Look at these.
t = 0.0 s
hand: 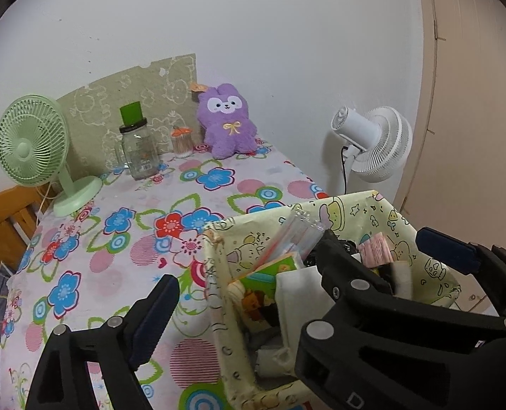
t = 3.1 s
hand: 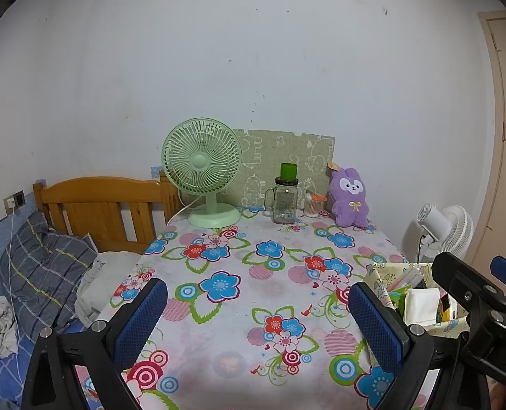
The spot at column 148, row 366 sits 221 mm from the camera.
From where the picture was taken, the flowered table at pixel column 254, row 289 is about 400 mm away.
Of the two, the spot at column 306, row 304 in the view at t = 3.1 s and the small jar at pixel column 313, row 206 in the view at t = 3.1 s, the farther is the small jar at pixel column 313, row 206 in the view at t = 3.1 s.
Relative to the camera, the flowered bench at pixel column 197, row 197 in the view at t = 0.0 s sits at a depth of 401 mm.
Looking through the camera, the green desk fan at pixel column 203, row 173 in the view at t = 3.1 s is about 541 mm away.
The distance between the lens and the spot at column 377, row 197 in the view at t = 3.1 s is 781 mm.
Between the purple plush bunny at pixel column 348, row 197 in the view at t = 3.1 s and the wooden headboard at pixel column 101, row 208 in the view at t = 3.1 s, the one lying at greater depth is the wooden headboard.
